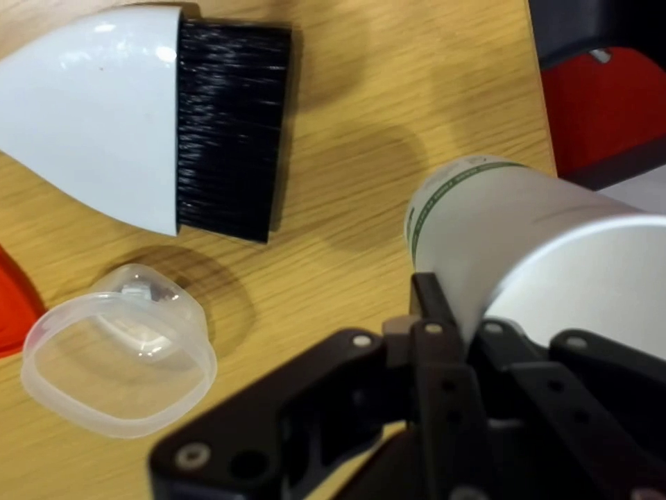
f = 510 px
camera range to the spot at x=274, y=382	10.5 centimetres
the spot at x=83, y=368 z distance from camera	43.7 centimetres
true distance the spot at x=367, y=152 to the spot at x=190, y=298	17.6 centimetres
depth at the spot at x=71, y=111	29.8 centimetres
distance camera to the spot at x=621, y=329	18.2 centimetres
